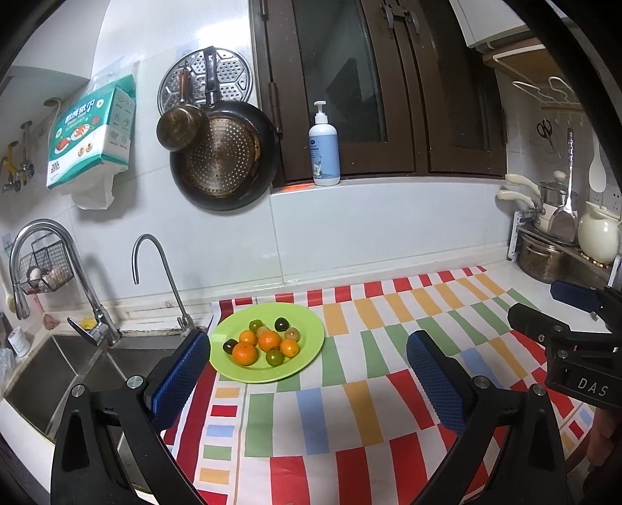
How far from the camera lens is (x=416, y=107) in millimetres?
468

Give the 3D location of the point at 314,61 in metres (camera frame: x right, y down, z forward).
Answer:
(0.014, -0.482, 0.417)

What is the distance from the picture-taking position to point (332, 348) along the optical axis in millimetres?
394

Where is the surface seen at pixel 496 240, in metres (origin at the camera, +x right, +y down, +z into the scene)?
(0.584, -0.072, 0.571)

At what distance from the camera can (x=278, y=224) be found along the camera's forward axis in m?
0.492

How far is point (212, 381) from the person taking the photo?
1.119ft

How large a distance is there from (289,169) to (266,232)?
0.154 metres

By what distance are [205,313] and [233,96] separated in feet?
1.610

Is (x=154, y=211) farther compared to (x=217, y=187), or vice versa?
(x=154, y=211)

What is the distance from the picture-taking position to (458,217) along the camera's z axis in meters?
0.528

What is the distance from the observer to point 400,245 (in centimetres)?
54.2

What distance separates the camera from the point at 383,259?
552 millimetres

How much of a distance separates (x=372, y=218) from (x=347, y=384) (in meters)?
0.347

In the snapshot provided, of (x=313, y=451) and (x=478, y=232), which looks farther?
(x=478, y=232)

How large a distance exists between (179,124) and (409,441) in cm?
56.7

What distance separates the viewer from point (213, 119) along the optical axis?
1.146 feet

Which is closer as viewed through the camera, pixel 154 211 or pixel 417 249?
pixel 154 211

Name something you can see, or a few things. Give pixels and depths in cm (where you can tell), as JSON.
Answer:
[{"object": "fruits", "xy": [264, 344], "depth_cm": 37.7}, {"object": "sink", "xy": [55, 373]}, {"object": "green plate", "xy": [311, 342], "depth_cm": 39.5}]
